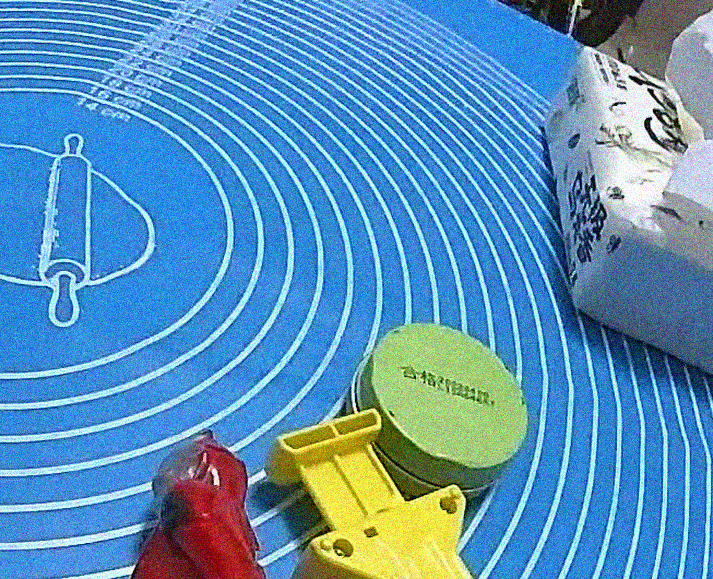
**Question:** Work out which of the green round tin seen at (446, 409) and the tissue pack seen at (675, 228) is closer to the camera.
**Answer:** the green round tin

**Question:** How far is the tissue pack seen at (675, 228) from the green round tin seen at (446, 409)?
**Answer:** 0.118 m

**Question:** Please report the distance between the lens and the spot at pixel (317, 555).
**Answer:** 0.169 m

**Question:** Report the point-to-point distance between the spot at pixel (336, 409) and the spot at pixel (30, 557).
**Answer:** 0.094 m

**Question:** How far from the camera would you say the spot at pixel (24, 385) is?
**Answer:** 0.197 m

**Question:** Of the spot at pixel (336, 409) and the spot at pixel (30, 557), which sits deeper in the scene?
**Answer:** the spot at pixel (336, 409)

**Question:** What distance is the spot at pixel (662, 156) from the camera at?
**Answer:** 0.301 m

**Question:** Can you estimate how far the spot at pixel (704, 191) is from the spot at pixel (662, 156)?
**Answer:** 0.045 m

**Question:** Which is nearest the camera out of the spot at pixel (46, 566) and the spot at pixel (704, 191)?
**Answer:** the spot at pixel (46, 566)

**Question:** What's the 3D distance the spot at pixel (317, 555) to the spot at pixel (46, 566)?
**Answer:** 0.062 m

